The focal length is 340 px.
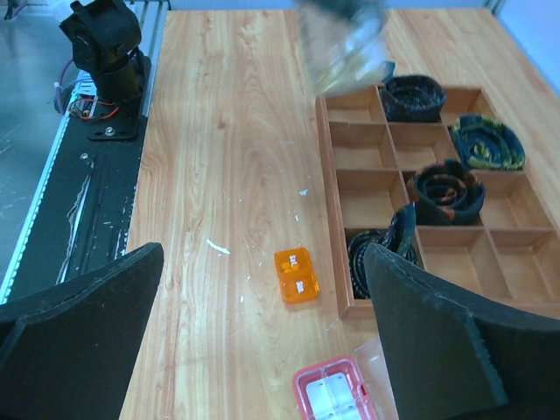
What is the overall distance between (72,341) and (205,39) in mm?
673

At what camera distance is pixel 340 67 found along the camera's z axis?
0.20 meters

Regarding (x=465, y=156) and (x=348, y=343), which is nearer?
(x=348, y=343)

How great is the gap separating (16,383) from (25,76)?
676 mm

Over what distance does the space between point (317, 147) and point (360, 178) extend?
3.93 inches

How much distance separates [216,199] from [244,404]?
0.24 meters

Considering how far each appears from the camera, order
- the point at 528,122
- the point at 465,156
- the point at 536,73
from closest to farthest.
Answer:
the point at 465,156, the point at 528,122, the point at 536,73

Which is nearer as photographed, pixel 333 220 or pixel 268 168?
pixel 333 220

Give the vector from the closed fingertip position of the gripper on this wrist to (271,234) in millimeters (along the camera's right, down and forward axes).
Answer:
(-1, 13, 277)

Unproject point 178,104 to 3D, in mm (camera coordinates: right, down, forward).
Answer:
(-159, -167, 548)

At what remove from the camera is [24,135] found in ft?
1.63

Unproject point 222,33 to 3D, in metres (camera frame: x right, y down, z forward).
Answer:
(-0.107, -0.341, 0.663)

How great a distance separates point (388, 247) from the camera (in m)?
0.34

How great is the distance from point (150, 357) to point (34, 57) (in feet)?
1.90

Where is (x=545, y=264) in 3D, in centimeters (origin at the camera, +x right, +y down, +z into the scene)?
(32.0, 6.8, 40.2)

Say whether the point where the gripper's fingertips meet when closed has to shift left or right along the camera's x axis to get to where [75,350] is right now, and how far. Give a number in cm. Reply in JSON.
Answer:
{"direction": "left", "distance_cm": 4.6}

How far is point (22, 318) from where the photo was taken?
71 mm

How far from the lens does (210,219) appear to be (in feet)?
1.42

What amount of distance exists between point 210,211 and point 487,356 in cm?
39.8

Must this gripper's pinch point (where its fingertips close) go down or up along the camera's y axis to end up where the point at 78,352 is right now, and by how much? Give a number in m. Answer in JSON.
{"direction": "down", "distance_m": 0.018}

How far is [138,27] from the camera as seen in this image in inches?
18.64

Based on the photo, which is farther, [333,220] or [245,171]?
[245,171]

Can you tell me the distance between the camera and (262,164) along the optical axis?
1.594ft

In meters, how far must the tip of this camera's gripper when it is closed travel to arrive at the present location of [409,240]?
0.23

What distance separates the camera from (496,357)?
0.201 feet

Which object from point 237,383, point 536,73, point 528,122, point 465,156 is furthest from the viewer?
point 536,73

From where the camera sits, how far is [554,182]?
1.607 ft
